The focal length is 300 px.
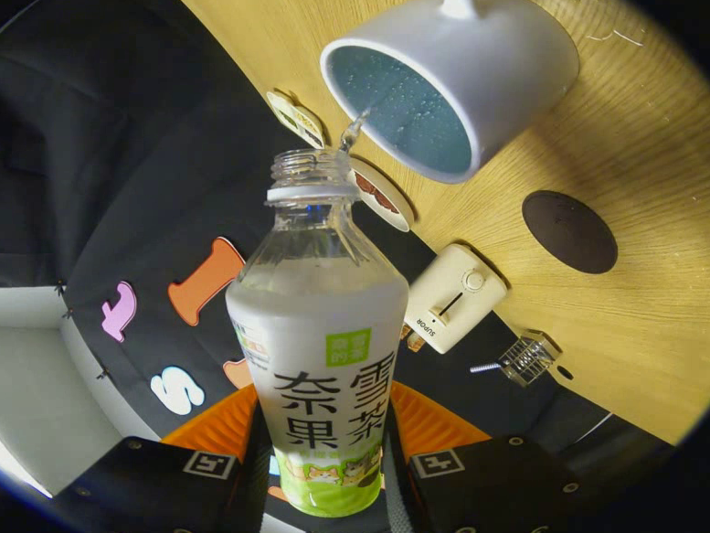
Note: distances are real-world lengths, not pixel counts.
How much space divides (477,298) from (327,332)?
386mm

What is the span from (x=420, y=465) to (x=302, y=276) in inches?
2.90

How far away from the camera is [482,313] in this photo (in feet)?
1.38

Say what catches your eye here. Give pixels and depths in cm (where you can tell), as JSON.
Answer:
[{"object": "uncapped bottle", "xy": [319, 346], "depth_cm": 7.9}, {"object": "tabletop", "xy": [658, 145]}, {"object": "dark round coaster", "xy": [569, 231], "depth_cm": 21.1}, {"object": "white cup", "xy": [465, 71], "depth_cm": 6.6}]

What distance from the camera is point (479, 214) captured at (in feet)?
1.12

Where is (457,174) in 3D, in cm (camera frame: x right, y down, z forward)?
(3.9, -3.9, 10.3)

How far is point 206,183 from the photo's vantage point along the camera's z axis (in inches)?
34.30

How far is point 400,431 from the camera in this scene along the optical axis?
3.75 inches

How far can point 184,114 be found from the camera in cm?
92.6

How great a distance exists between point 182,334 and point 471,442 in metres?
0.98

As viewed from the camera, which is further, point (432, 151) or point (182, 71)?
point (182, 71)

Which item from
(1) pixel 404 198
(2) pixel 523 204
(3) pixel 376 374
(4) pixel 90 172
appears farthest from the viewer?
(4) pixel 90 172

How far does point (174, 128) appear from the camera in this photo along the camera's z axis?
3.046 feet

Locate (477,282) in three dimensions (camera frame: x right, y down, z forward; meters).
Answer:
(0.178, 0.027, 0.410)

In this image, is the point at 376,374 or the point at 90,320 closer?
the point at 376,374

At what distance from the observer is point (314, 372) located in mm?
83

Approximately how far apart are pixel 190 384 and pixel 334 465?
970 millimetres

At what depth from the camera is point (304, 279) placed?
82mm
